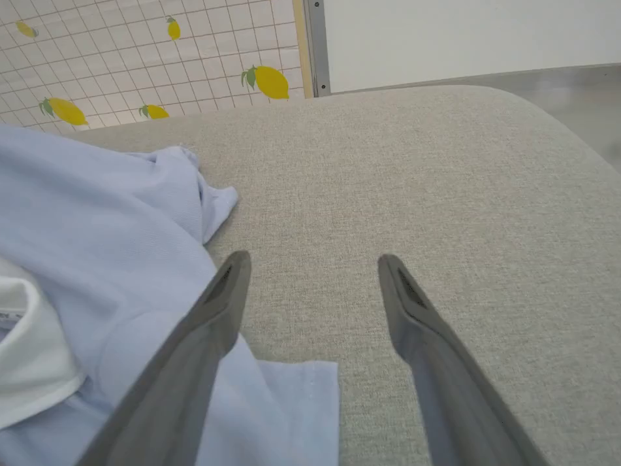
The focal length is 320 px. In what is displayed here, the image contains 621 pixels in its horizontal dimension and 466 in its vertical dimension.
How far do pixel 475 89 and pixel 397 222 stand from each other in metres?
0.245

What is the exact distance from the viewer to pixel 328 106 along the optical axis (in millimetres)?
353

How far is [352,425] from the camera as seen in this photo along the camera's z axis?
14.7cm

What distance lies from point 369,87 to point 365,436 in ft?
3.163

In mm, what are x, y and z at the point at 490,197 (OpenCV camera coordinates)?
(131, -26, 237)

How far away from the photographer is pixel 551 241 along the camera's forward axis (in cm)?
20.8

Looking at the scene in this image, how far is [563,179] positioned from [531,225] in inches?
2.58

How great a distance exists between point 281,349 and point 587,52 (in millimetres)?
1205

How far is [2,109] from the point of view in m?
0.798

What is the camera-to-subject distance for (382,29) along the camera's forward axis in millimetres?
839

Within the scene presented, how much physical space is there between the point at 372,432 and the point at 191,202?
16.8cm

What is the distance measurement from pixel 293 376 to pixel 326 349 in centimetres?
2.2

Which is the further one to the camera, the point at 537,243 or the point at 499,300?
the point at 537,243

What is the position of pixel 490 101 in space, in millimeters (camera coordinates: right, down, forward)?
(189, -139, 341)

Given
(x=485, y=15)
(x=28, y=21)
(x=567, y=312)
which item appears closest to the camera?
(x=567, y=312)

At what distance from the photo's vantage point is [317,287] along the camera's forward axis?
0.634ft

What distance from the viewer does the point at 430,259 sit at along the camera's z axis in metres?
0.202

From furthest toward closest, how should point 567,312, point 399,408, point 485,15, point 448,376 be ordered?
1. point 485,15
2. point 567,312
3. point 399,408
4. point 448,376

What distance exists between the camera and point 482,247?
0.680 ft

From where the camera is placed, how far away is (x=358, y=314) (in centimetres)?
18.1

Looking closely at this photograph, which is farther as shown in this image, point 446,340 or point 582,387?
point 582,387

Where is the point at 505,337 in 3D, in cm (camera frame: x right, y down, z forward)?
(10.1, 5.4, 16.9)
